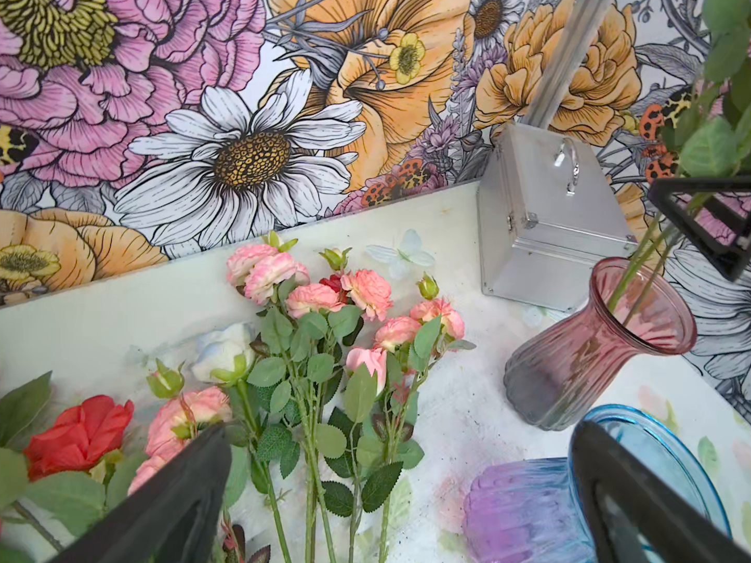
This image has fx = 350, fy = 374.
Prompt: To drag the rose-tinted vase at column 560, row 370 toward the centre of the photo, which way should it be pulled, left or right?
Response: Left

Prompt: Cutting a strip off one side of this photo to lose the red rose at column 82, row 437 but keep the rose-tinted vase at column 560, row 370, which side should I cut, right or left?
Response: Left

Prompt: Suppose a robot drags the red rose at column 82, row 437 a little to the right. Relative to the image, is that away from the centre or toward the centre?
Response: Toward the centre

